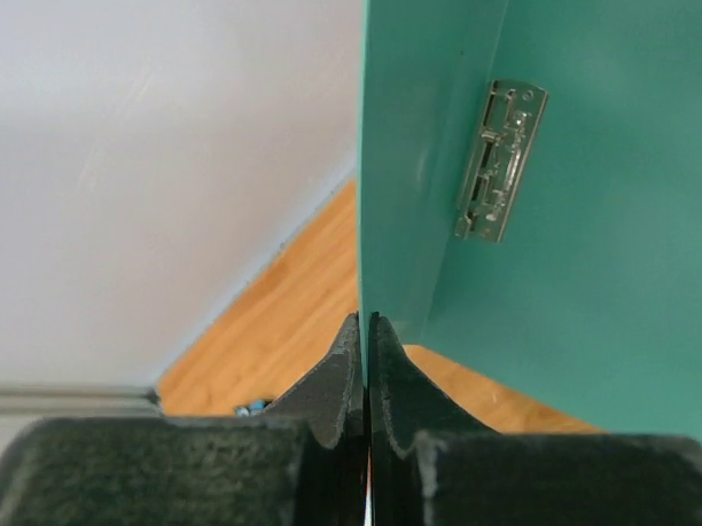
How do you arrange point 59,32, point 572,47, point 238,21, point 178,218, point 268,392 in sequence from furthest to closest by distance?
point 268,392
point 178,218
point 238,21
point 59,32
point 572,47

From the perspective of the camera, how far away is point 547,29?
0.814 feet

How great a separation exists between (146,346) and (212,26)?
0.440m

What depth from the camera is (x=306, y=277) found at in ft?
1.920

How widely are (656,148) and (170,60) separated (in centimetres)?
36.2

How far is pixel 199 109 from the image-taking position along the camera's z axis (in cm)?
45.3

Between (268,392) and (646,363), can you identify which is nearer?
(646,363)

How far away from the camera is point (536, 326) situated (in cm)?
28.3

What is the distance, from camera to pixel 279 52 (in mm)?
443

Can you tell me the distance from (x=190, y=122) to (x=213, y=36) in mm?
82

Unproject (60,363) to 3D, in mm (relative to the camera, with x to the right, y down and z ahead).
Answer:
(-365, 127, 633)

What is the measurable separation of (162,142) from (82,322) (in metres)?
0.266

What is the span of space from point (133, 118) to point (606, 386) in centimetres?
41.8

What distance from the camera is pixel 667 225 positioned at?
9.61 inches

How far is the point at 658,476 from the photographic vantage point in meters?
0.031

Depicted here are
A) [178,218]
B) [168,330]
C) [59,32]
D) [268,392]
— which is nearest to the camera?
[59,32]

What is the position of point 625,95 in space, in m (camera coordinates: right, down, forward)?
(0.137, -0.083, 0.240)

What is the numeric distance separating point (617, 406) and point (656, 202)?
118mm

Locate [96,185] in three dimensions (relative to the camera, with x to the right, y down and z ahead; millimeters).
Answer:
(-236, -72, 469)

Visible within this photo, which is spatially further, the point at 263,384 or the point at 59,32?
the point at 263,384

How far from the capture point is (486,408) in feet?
1.359

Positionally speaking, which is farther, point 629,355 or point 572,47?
point 629,355

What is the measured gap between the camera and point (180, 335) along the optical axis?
2.257 ft
